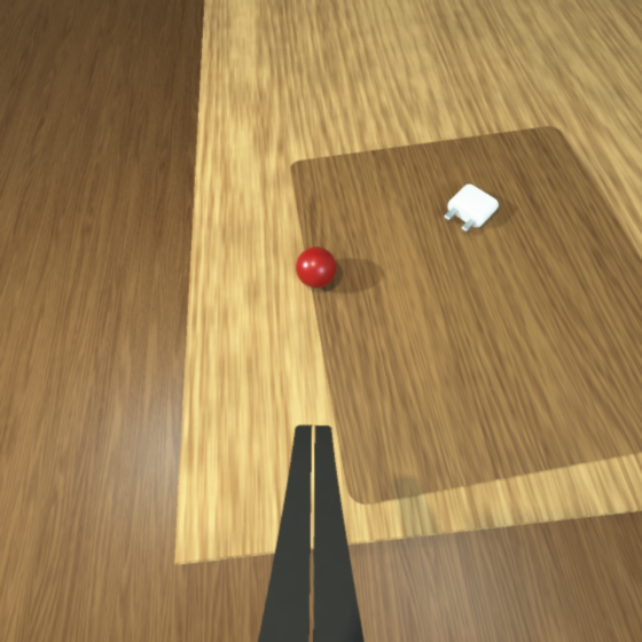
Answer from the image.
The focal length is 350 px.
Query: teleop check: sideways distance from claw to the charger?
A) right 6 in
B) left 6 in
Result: A)
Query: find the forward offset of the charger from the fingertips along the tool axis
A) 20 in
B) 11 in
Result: B)
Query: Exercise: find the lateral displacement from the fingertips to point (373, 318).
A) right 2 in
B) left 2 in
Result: A)
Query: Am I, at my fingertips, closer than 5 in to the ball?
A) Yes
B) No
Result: B)
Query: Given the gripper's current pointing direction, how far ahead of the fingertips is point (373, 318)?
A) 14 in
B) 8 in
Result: B)
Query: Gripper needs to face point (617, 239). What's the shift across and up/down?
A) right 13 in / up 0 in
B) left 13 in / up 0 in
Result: A)
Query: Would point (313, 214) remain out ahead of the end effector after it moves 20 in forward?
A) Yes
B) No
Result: B)
